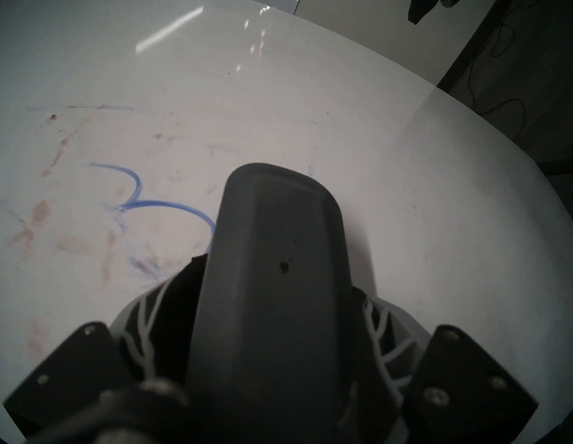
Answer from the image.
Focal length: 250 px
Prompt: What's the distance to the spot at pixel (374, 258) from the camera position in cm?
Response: 15.2 centimetres.

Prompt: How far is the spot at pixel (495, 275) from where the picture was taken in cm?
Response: 19.5 centimetres.

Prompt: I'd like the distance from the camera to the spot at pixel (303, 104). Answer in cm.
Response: 24.2 centimetres.

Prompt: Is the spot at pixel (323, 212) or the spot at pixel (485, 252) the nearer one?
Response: The spot at pixel (323, 212).

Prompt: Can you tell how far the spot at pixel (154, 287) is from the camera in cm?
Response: 8.9 centimetres.

